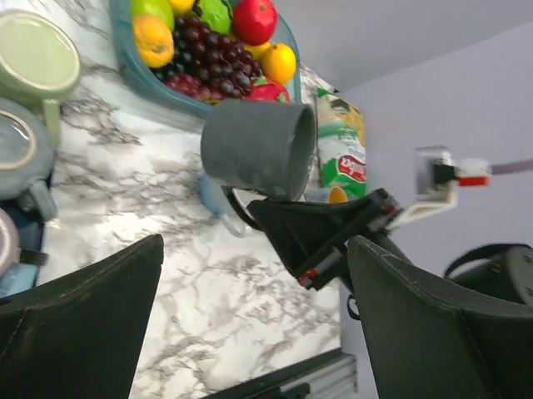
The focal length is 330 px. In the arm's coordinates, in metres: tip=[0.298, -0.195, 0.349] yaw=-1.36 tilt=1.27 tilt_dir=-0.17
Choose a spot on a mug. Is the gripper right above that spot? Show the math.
Mug: at (27, 147)
Spot straight below the gripper: (48, 260)
Error right in the picture: about -0.042 m
Error up in the picture: about 0.099 m
Picture right, in the arm's axes = (cos(yaw), sin(yaw)) = (cos(-1.36), sin(-1.36)) = (0.209, -0.978)
Picture up, in the arm's axes = (-sin(yaw), cos(yaw)) = (0.978, 0.209)
Move = error right * picture right + error up * picture up = -0.042 * (0.209, -0.978) + 0.099 * (0.978, 0.209) = (0.088, 0.062) m
Target = tip + move = (0.298, -0.195) + (0.088, 0.062) = (0.386, -0.133) m
Distance to move = sqrt(0.088^2 + 0.062^2) = 0.108 m
Lined up (within 0.02 m)? 0.108 >= 0.02, so no
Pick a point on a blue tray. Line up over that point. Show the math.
Blue tray: at (137, 76)
Spot straight below the gripper: (48, 260)
Error right in the picture: about 0.058 m
Error up in the picture: about 0.224 m
Picture right, in the arm's axes = (cos(yaw), sin(yaw)) = (cos(-1.36), sin(-1.36)) = (0.209, -0.978)
Picture up, in the arm's axes = (-sin(yaw), cos(yaw)) = (0.978, 0.209)
Move = error right * picture right + error up * picture up = 0.058 * (0.209, -0.978) + 0.224 * (0.978, 0.209) = (0.231, -0.010) m
Target = tip + move = (0.298, -0.195) + (0.231, -0.010) = (0.529, -0.205) m
Distance to move = sqrt(0.231^2 + (-0.010)^2) = 0.231 m
Lined up already (within 0.02 m)? 0.231 >= 0.02, so no
